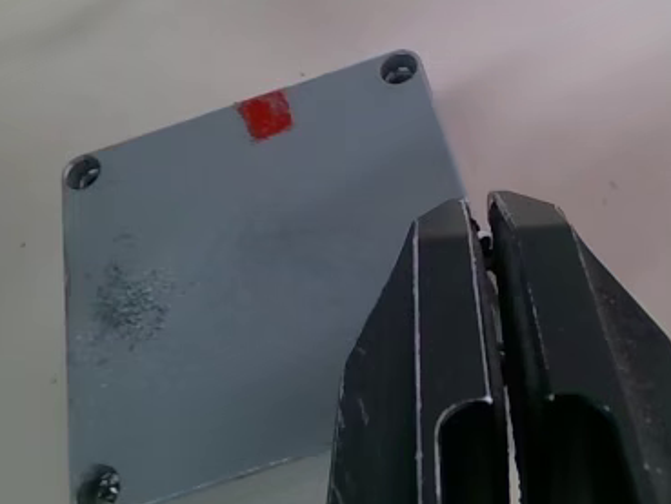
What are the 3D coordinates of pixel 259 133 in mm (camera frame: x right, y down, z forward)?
(-14, -22, 134)

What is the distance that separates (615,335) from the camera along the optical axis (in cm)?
6.8

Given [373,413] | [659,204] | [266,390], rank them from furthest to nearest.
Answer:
[659,204] → [266,390] → [373,413]

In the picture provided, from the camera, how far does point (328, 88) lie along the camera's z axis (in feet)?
0.443

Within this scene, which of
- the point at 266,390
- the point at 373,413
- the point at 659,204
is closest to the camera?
the point at 373,413

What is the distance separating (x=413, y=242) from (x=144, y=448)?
0.179 feet

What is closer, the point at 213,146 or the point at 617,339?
the point at 617,339

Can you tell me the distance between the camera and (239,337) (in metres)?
0.119

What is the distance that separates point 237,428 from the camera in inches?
4.47

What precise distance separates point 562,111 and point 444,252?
0.118 m

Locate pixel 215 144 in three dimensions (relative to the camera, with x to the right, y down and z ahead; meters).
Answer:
(-0.022, -0.020, 0.136)

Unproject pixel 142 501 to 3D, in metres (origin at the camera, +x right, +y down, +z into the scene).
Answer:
(-0.028, 0.037, 0.113)

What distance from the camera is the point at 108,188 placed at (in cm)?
13.8

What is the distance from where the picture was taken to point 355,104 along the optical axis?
0.132m

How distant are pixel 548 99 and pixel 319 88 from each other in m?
0.084

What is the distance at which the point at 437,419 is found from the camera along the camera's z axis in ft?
0.208

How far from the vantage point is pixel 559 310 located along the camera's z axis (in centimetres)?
7.0

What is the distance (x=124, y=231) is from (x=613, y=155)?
4.77 inches

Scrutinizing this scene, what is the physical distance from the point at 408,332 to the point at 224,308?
56 millimetres

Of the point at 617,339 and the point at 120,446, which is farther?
the point at 120,446

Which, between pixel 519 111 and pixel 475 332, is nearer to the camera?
pixel 475 332

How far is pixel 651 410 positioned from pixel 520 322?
15mm

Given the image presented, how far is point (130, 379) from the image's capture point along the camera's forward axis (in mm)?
121
